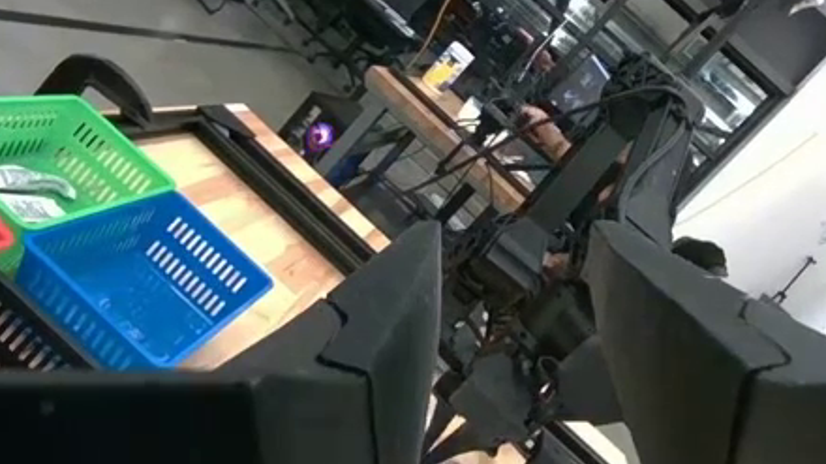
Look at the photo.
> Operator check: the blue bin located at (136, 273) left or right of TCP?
Left
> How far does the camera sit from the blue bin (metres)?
0.459 m
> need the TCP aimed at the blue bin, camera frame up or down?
Down
